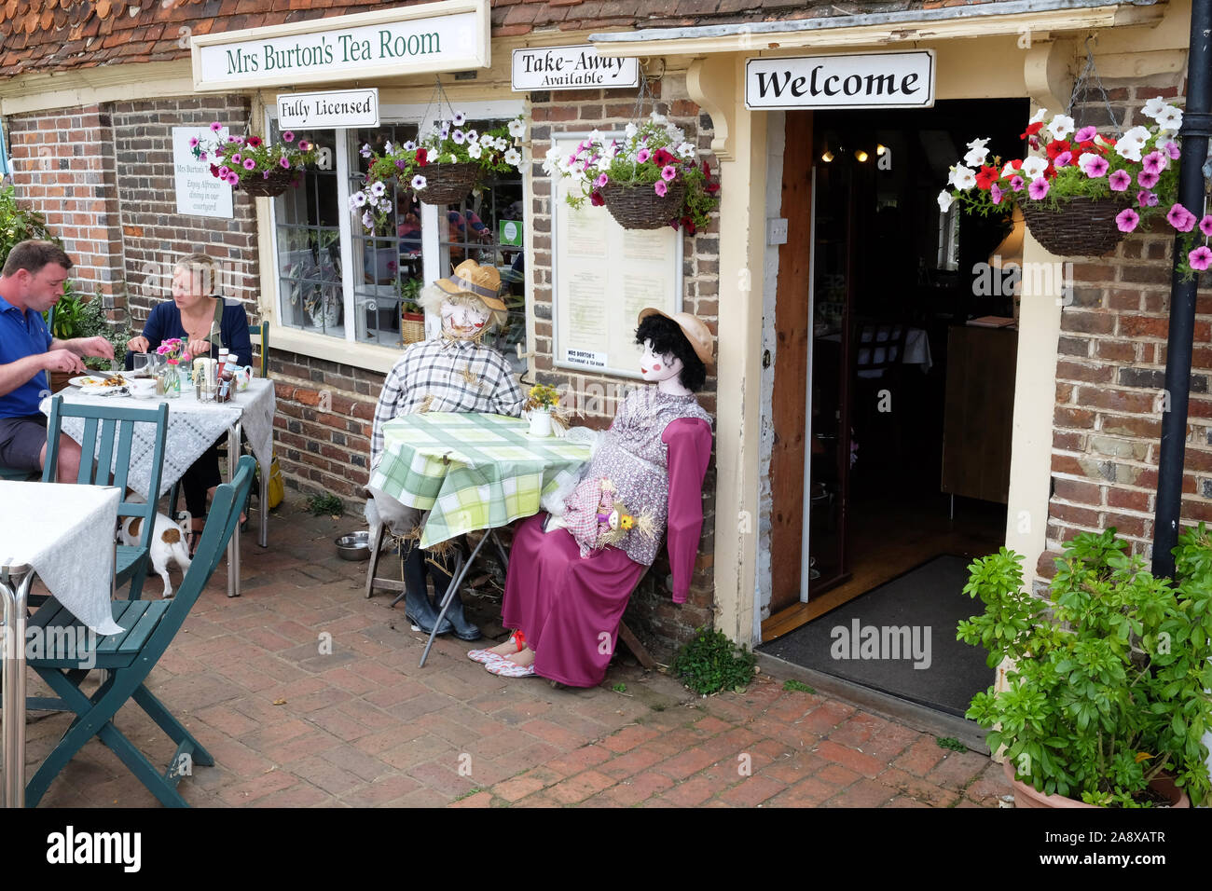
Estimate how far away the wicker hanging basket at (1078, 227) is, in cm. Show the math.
Edges: (1021, 207), (1124, 207)
Real size ~ 32.8 cm
Size in pixels = 1124 - 1021 = 103 px
Focal length ~ 1200 px
Distance from the camera = focal length * real size / size in pixels = 1200 * 32.8 / 103 = 382.1 cm
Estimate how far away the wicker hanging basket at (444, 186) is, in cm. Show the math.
Edges: (416, 174), (481, 171)
Real size ~ 34.1 cm
Size in pixels = sqrt((481 - 416)**2 + (174 - 171)**2) = 65 px
Distance from the camera = focal length * real size / size in pixels = 1200 * 34.1 / 65 = 629.5 cm
